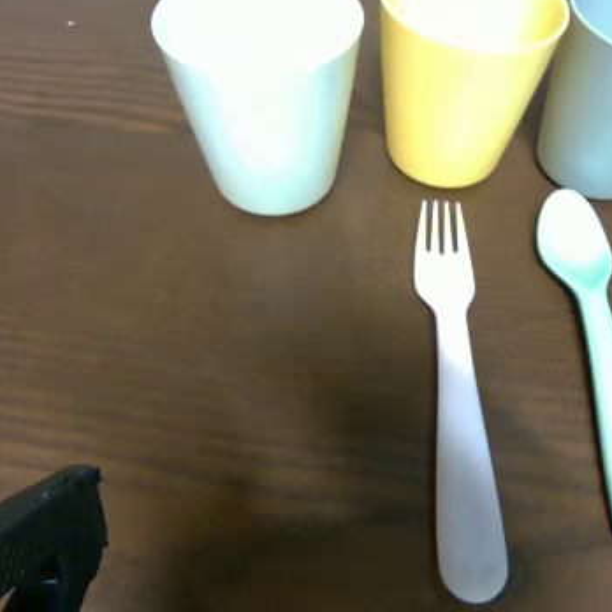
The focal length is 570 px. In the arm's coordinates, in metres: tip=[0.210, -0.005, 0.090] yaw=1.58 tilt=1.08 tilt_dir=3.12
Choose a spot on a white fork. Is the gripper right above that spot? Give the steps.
White fork: pixel (466, 507)
Where the gripper would land: (343, 595)
Gap right in the image ≈ 0.041 m
Gap up in the image ≈ 0.026 m
Image right, in the arm's axes = (cos(yaw), sin(yaw)) = (cos(1.58), sin(1.58)) = (-0.009, 1.000)
Image up, in the arm's axes = (-sin(yaw), cos(yaw)) = (-1.000, -0.009)
Move = gap right * image right + gap up * image up = 0.041 * (-0.009, 1.000) + 0.026 * (-1.000, -0.009) = (-0.026, 0.041) m
Target = tip + move = (0.210, -0.005) + (-0.026, 0.041) = (0.184, 0.036) m
Distance to move = sqrt((-0.026)^2 + 0.041^2) = 0.049 m
Lined up (within 0.02 m)? 0.049 >= 0.02, so no
